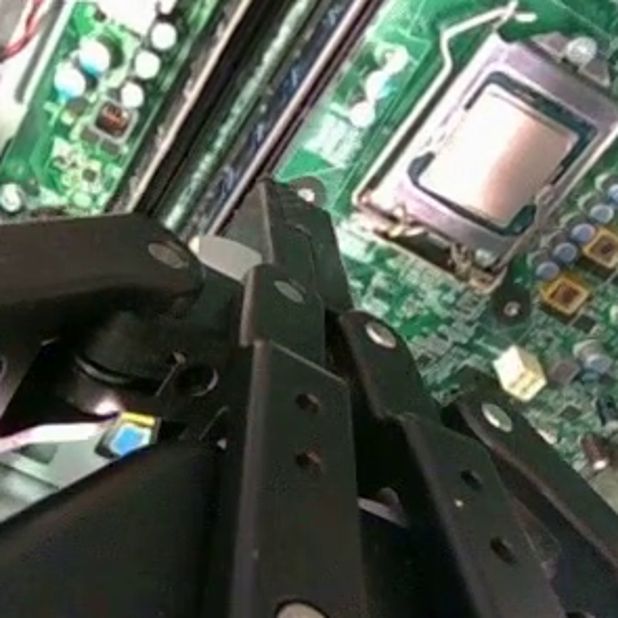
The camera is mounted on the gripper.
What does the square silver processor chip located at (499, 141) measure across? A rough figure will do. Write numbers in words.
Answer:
six centimetres
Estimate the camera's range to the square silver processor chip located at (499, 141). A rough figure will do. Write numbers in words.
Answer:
twenty-two centimetres
